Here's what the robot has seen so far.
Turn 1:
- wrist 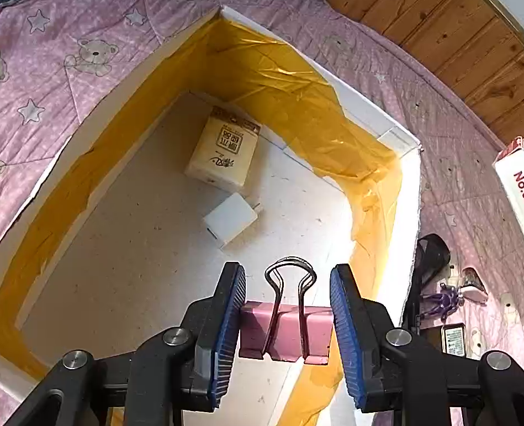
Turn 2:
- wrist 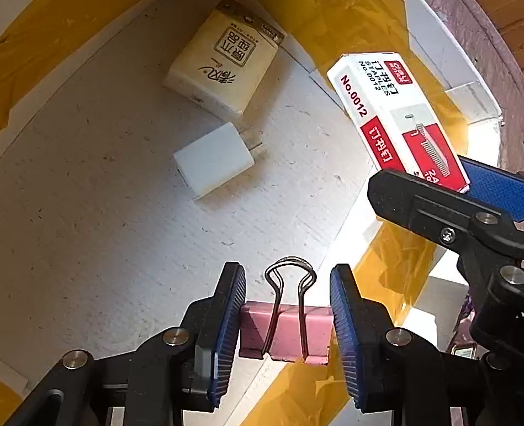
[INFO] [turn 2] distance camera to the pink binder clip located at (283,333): 10.6 centimeters
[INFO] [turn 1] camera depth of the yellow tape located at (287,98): 29.8 centimeters
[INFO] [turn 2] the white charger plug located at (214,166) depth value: 18.9 centimeters
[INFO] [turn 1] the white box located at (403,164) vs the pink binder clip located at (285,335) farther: the white box
